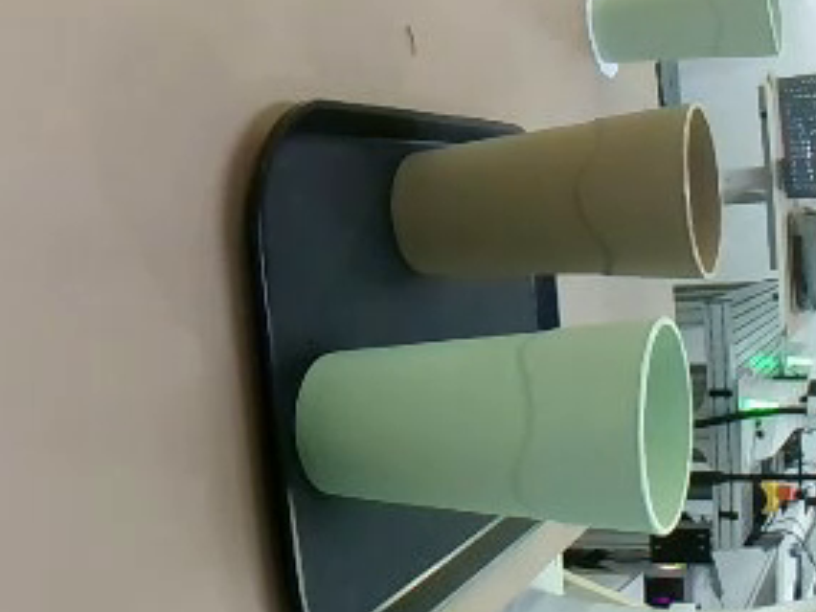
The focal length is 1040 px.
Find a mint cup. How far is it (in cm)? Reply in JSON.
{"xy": [501, 420], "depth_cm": 40.2}
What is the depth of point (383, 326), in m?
0.525
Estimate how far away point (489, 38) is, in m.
0.666
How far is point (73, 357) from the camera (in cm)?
33.5
